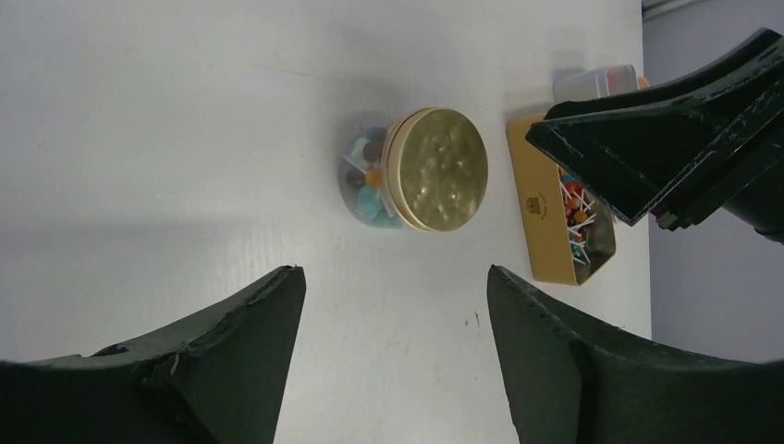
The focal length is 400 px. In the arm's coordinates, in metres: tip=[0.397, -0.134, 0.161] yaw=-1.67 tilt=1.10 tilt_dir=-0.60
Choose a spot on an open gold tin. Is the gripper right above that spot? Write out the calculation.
Open gold tin: at (536, 199)
Where the gripper would land: (244, 260)
Gap right in the image ≈ 0.300 m
Gap up in the image ≈ 0.055 m
Image right, in the arm's axes = (cos(yaw), sin(yaw)) = (cos(-1.67), sin(-1.67)) = (-0.099, -0.995)
Image up, in the arm's axes = (-sin(yaw), cos(yaw)) = (0.995, -0.099)
Move = gap right · image right + gap up · image up = 0.300 · (-0.099, -0.995) + 0.055 · (0.995, -0.099) = (0.025, -0.304) m
Target = tip + move = (0.397, -0.134) + (0.025, -0.304) = (0.422, -0.438) m
Length of the move = √(0.025² + (-0.304)²) = 0.305 m
Lined up (within 0.02 m)? 0.305 ≥ 0.02, so no
